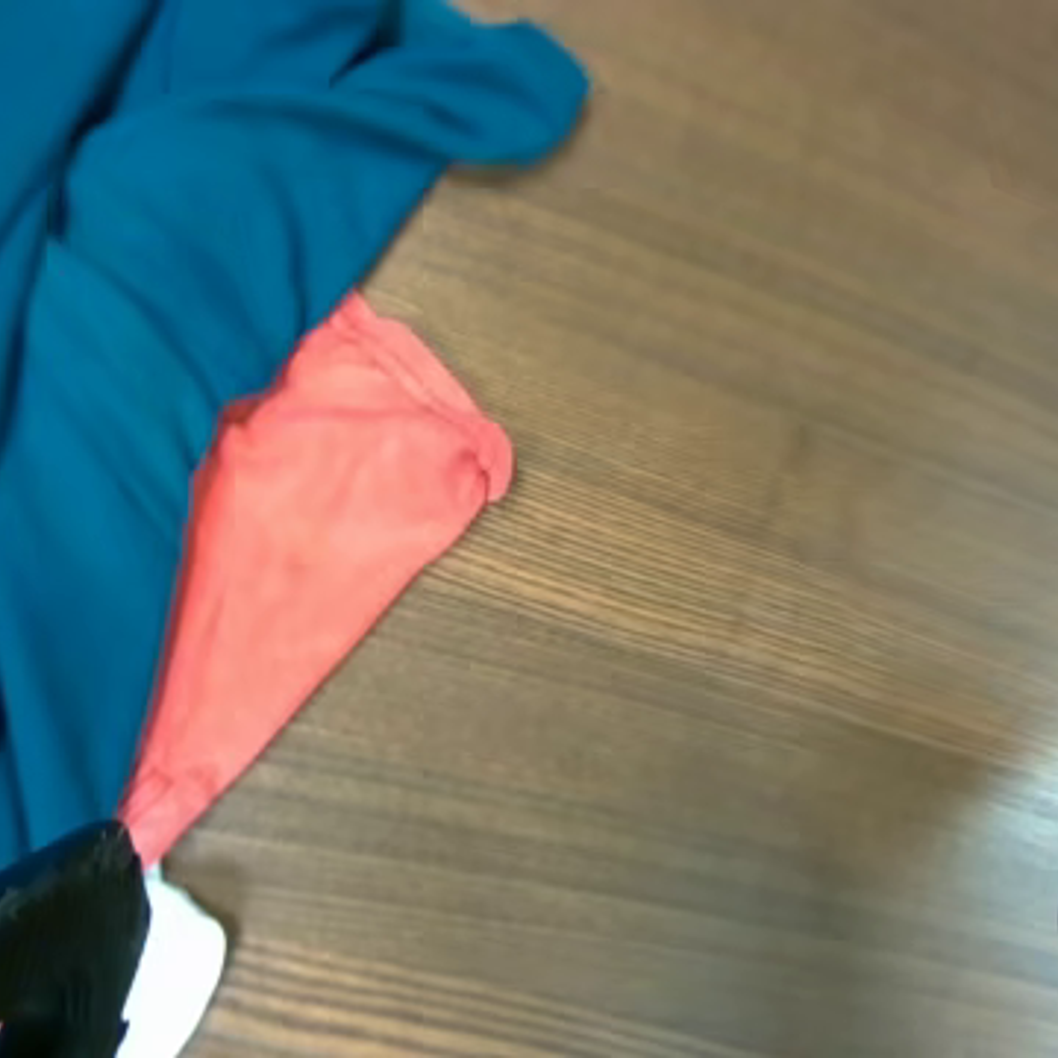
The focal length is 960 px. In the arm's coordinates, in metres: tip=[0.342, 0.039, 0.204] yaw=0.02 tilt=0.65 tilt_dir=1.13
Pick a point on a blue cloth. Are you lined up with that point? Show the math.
Blue cloth: pixel (33, 204)
Spot straight below the gripper: (381, 715)
Gap right in the picture ≈ -0.098 m
Gap up in the picture ≈ 0.135 m
Picture right, in the arm's axes = (cos(yaw), sin(yaw)) = (cos(0.02), sin(0.02)) = (1.000, 0.020)
Picture up, in the arm's axes = (-sin(yaw), cos(yaw)) = (-0.020, 1.000)
Move = gap right × picture right + gap up × picture up = -0.098 × (1.000, 0.020) + 0.135 × (-0.020, 1.000) = (-0.101, 0.133) m
Goal = tip + move = (0.342, 0.039) + (-0.101, 0.133) = (0.241, 0.172) m
Length of the move = √((-0.101)² + 0.133²) = 0.167 m
Lined up (within 0.02 m)? 0.167 ≥ 0.02, so no
